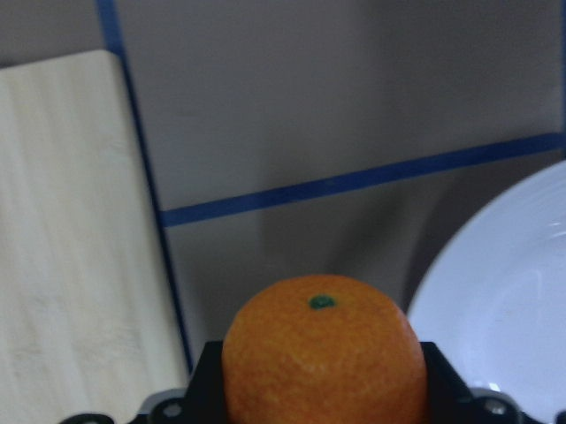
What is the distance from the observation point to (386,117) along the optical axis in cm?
21.7

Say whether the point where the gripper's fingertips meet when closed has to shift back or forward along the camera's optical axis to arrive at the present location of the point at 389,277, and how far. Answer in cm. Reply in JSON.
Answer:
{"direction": "forward", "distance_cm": 7.4}

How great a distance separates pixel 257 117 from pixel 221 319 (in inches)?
4.57

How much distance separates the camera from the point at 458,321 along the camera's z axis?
241 millimetres

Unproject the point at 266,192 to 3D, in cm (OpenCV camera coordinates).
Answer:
(-1.1, -1.0, 22.1)

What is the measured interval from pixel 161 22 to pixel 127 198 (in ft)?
0.30

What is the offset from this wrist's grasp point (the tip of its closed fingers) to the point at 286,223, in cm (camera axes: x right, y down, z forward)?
(-1.2, -5.2, 6.4)

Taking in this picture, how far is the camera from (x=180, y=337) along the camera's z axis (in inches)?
9.39

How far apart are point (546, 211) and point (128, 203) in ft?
0.72

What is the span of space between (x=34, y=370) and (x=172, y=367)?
79mm

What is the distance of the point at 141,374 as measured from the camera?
0.24 m

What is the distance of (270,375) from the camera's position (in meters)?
0.11

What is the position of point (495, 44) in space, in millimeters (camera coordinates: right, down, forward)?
(110, -88, 214)

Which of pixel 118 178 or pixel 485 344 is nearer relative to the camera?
pixel 118 178

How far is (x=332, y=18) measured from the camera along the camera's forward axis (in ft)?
0.68

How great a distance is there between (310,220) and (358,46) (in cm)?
9.4

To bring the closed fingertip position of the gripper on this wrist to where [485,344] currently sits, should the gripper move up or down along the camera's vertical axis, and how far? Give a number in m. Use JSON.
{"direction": "down", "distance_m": 0.020}

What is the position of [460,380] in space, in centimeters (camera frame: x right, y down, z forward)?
(5.2, 5.0, 12.2)

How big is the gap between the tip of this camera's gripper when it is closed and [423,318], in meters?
0.10

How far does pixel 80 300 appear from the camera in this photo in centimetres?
23.0

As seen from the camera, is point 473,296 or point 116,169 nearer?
point 116,169

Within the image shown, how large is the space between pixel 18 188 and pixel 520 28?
10.89 inches

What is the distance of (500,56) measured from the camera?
0.22 meters

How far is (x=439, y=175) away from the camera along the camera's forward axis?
22.4cm

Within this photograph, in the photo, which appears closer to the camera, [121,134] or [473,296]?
[121,134]
